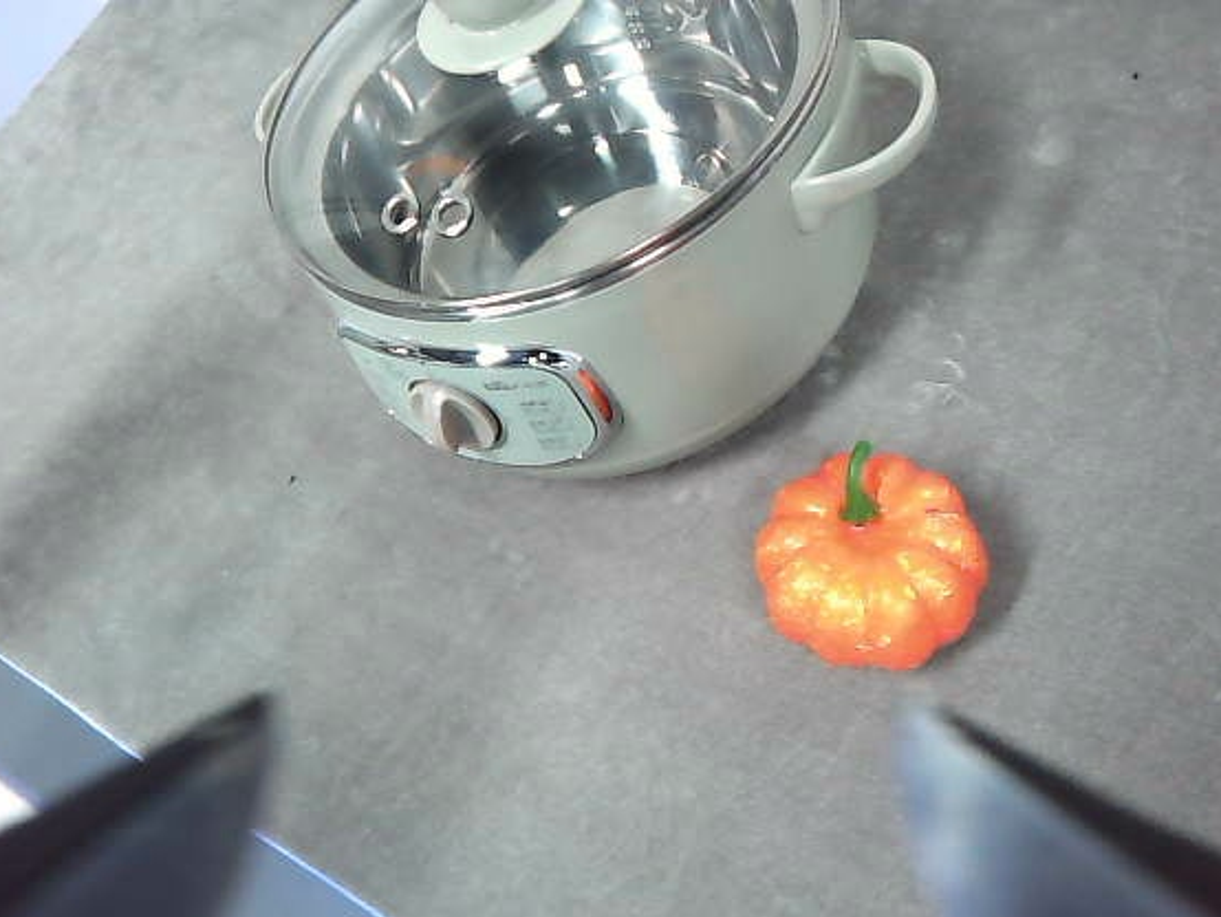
the lid located at (549, 131) to the pot located at (660, 329) straight line: 203 millimetres
breadth of the pumpkin: 81 millimetres
more remote of the lid and the pumpkin: the lid
